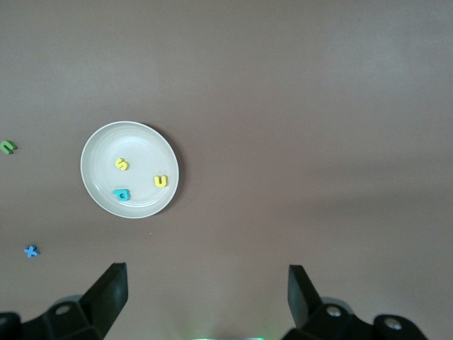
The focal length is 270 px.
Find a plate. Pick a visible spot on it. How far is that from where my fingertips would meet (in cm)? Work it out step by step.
Where the fingertips would meet: at (210, 270), depth ≈ 16.4 cm
Plate: at (129, 170), depth ≈ 56.2 cm
Ahead = object depth - fingertip depth = 56.2 - 16.4 = 39.8 cm
Right of the fingertips ≈ -19.2 cm
Down from the fingertips ≈ -6.1 cm
Total distance = √(ahead² + right² + down²) = √(39.8² + (-19.2)² + (-6.1)²) = 44.6 cm
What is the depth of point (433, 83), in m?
0.506
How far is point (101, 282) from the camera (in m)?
0.126
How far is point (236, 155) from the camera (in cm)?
55.1
